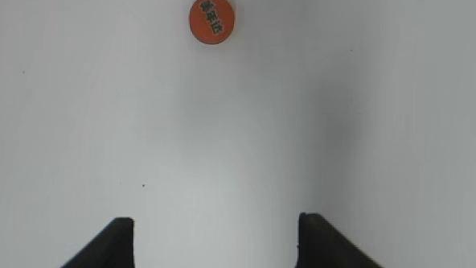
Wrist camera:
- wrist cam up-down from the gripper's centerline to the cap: up by 5.3 cm
